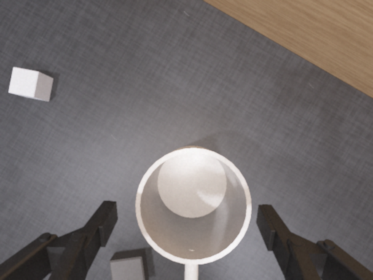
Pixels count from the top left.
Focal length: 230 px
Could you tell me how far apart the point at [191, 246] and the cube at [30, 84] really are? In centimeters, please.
21.2 cm
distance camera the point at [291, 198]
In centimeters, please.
24.3 cm
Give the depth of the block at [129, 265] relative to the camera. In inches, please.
8.9 in
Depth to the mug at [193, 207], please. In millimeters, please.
240 mm
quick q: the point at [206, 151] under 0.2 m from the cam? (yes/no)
Yes
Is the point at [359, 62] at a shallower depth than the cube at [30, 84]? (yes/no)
No
